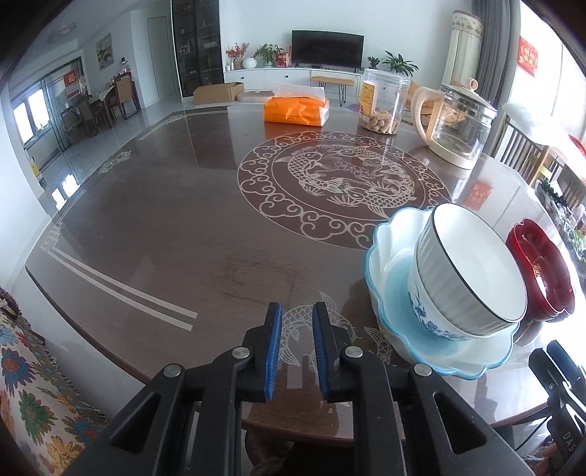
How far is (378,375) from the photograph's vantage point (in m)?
0.063

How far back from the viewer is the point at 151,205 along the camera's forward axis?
0.290m

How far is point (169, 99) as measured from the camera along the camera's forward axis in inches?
117.54

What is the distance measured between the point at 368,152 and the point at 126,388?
47.21 inches

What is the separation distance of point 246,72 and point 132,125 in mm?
1839

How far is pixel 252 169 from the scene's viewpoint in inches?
13.38

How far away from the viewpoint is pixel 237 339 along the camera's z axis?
0.181 metres

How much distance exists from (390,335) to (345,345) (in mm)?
73

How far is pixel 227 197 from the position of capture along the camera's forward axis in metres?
0.297

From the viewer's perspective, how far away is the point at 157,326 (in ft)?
0.595

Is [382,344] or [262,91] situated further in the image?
[262,91]

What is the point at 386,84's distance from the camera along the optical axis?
0.370m

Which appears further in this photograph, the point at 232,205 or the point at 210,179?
the point at 210,179

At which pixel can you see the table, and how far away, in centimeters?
(183, 227), 26.1 centimeters

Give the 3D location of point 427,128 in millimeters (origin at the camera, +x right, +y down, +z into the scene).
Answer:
(319, -301, 420)

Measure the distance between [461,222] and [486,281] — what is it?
59mm

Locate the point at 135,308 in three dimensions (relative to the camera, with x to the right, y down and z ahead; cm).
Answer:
(-17.2, 6.0, 19.0)

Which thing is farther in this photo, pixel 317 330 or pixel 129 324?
pixel 129 324
